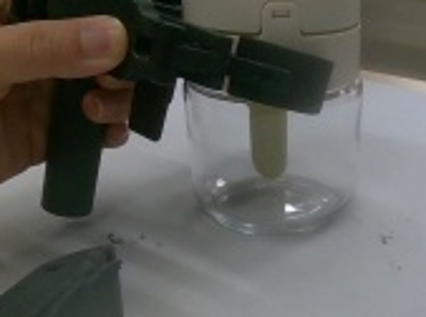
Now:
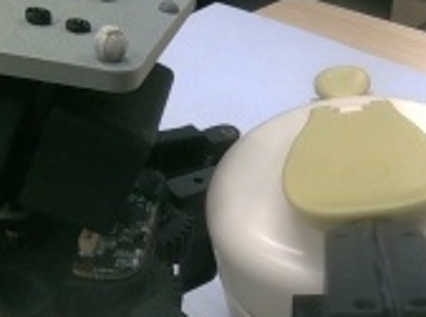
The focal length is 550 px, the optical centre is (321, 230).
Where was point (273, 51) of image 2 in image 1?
hidden
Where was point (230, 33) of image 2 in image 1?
hidden
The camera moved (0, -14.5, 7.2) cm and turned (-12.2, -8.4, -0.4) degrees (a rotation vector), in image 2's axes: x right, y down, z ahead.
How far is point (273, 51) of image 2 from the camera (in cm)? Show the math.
Same point in image 1: hidden, so can't triangulate
Depth ~ 45.2 cm
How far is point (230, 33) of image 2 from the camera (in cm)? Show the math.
Same point in image 1: hidden, so can't triangulate
Depth ~ 48.7 cm
